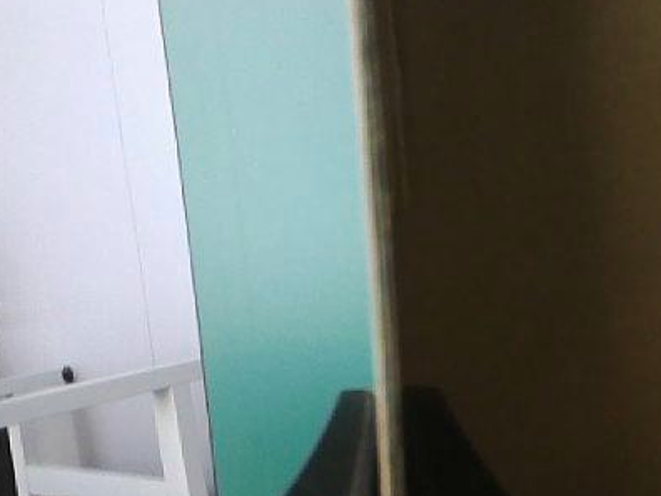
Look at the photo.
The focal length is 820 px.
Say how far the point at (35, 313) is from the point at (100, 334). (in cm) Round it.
48 centimetres
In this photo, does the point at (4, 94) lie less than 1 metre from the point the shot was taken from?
nope
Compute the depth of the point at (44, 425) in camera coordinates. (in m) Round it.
2.84 metres
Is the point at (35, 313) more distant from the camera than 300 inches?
nope
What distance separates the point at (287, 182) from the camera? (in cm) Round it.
39 centimetres
